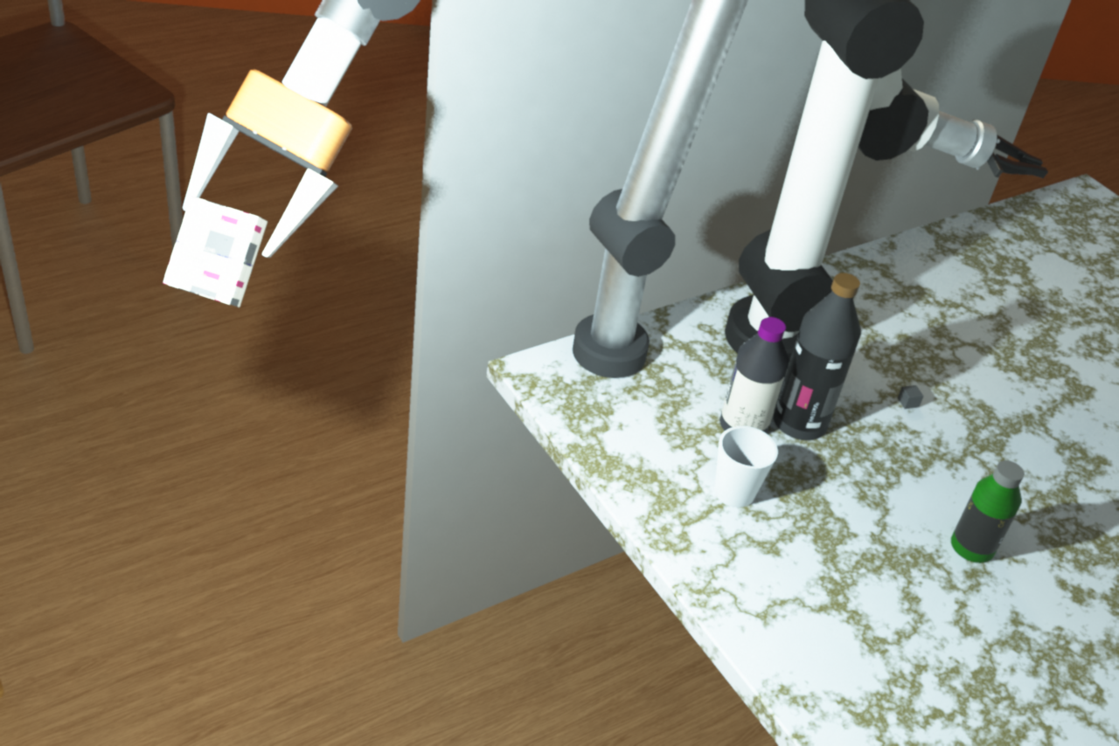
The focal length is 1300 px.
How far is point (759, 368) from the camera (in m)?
1.522
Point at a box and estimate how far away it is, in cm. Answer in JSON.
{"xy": [215, 252], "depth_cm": 125.8}
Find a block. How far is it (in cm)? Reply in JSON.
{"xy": [910, 397], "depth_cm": 166.2}
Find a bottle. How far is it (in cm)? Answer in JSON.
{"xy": [989, 514], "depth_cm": 144.1}
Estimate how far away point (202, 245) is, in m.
1.261
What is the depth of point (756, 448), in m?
1.511
